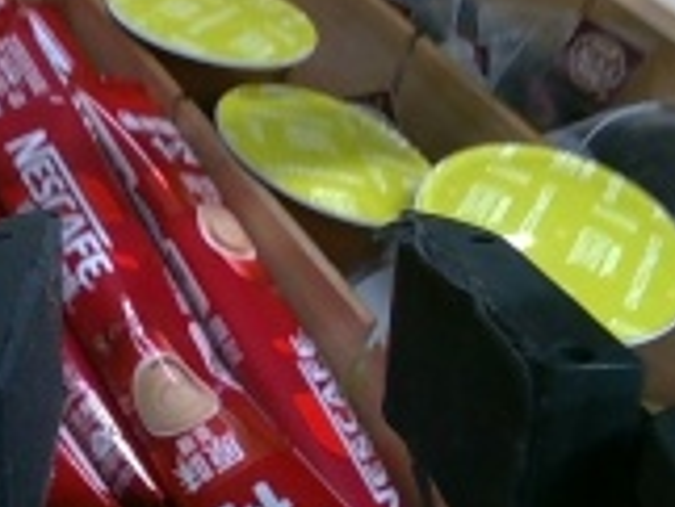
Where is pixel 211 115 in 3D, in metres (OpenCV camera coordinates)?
(-0.030, -0.033, 0.212)

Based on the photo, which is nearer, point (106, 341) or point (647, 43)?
point (106, 341)

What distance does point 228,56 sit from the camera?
0.20 m

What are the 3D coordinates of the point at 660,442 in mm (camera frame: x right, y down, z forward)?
(23, 14, 73)

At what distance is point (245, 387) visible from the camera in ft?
0.53

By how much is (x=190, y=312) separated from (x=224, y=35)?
7.7cm

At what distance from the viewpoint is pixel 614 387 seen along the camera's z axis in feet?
0.25

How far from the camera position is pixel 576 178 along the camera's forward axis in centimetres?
19.9

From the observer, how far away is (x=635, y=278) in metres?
0.18

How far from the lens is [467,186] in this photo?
0.19 m

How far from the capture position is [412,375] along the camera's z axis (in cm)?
10.0

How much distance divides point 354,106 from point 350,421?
91 millimetres

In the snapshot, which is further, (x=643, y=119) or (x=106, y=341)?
(x=643, y=119)

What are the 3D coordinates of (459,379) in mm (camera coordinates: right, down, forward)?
(11, 12, 89)

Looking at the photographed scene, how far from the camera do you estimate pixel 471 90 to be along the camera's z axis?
0.23 meters

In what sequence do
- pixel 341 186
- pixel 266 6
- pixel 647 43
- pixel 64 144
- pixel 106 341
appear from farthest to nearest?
pixel 647 43, pixel 266 6, pixel 341 186, pixel 64 144, pixel 106 341

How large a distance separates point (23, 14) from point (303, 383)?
102 mm

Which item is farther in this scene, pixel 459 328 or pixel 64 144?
pixel 64 144

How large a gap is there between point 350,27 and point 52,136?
106 millimetres

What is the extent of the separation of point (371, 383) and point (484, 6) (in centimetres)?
16.1

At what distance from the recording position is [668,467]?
0.235 ft

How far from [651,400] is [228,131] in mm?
106

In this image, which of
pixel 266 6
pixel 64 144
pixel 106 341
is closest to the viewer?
pixel 106 341
